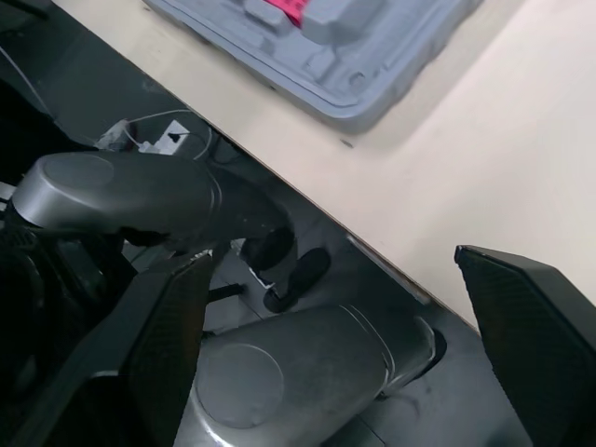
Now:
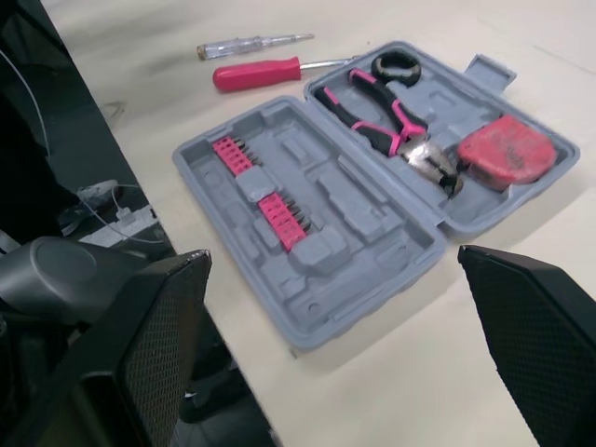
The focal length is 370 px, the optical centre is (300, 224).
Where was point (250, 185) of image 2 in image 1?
out of view
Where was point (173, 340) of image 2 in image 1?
on the gripper
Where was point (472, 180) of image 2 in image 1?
out of view
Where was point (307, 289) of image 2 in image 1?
[340, 61]
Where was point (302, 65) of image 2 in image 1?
out of view
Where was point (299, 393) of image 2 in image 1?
[368, 182]
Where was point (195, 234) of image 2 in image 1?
[183, 63]
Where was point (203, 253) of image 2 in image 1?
on the gripper
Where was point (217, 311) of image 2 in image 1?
[239, 133]
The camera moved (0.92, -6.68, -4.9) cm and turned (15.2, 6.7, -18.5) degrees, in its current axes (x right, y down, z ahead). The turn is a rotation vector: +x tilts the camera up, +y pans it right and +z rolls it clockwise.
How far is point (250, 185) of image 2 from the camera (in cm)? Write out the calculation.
In image 1: out of view, so can't triangulate
Depth by eye ≈ 28.1 cm
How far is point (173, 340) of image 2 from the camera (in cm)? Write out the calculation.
In image 1: it moves with the camera, so can't triangulate
Depth by eye ≈ 7.4 cm
